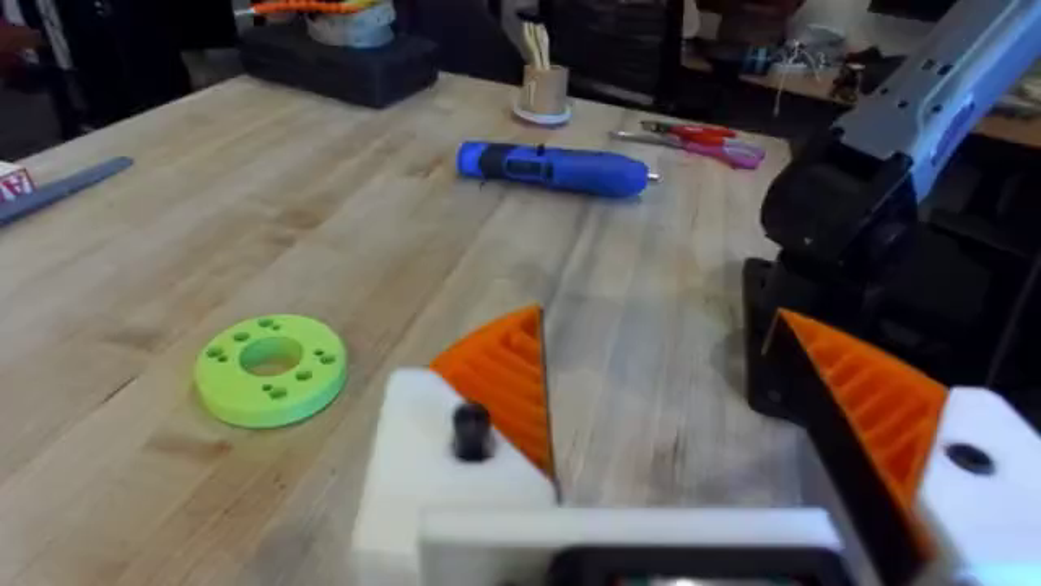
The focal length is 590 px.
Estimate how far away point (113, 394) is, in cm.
36.2
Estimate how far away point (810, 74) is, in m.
1.927
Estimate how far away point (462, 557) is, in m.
0.093
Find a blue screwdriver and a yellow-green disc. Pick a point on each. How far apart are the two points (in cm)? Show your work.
Blue screwdriver: at (602, 173), depth ≈ 63.0 cm
Yellow-green disc: at (272, 363), depth ≈ 39.1 cm
Gap across the image ≈ 30.8 cm
Depth gap = 63.0 − 39.1 = 23.9 cm
Total distance = √(gap across the image² + depth gap²) = √(30.8² + 23.9²) = 39.0 cm
